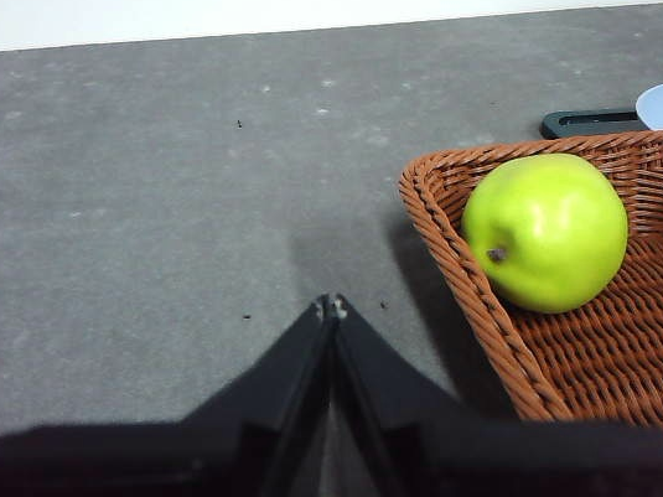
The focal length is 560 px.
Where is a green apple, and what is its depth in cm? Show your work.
Pixel: (547, 232)
Opposite edges: (502, 164), (595, 295)
Size in the image = √((595 − 502)² + (295 − 164)²) = 161 px
Physical size ≈ 7.2 cm
Distance from the camera = focal length × physical size ÷ size in the image = 560 × 7.2 ÷ 161 = 25.0 cm
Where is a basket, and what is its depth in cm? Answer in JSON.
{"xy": [457, 257], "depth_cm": 23.3}
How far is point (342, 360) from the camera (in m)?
0.103
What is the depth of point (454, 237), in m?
0.243
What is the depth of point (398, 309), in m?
0.300
